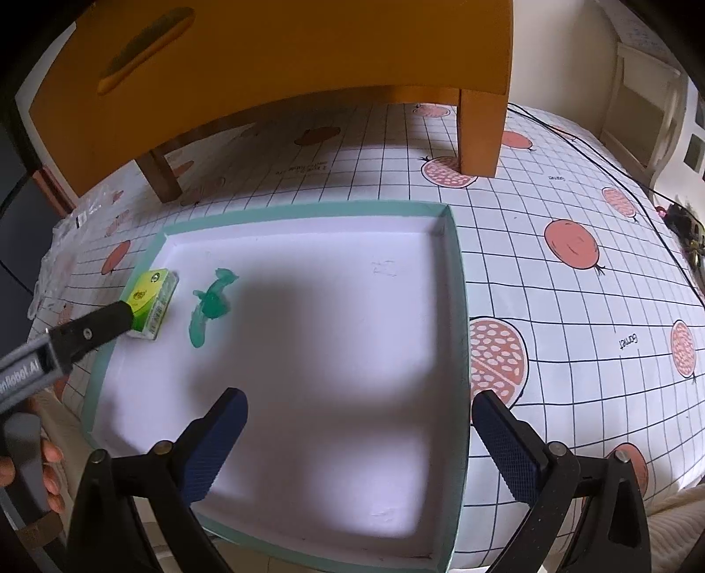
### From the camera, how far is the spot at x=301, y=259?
Estimated at 8.3 inches.

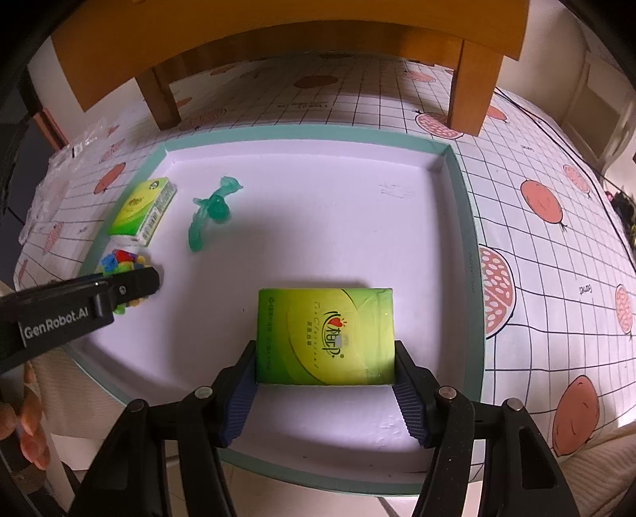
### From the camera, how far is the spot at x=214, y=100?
Estimated at 12.2 inches.

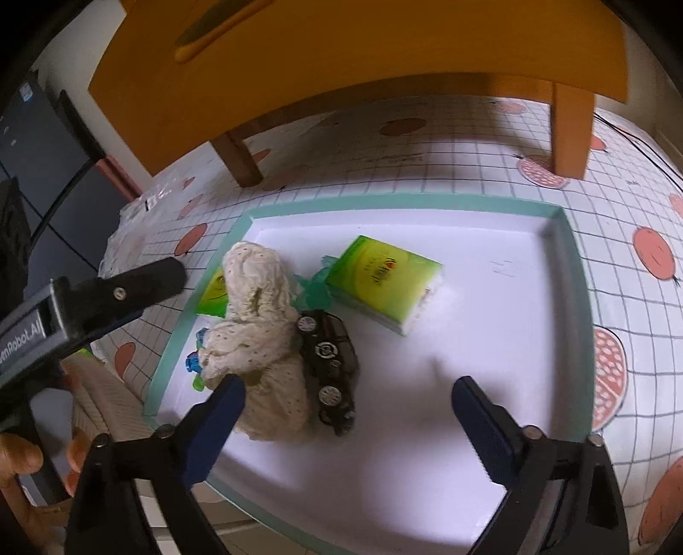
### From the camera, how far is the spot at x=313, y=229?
Estimated at 10.0 inches.

